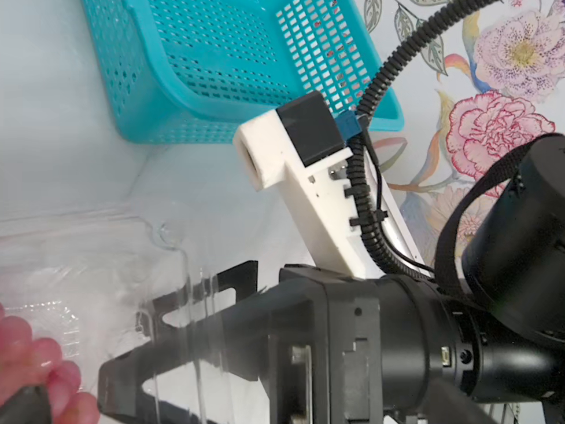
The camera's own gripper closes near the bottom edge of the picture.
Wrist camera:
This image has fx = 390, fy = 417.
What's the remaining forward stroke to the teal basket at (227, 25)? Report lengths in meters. 0.429 metres
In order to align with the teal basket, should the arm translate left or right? left
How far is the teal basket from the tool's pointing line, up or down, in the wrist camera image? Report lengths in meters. 0.039 metres up
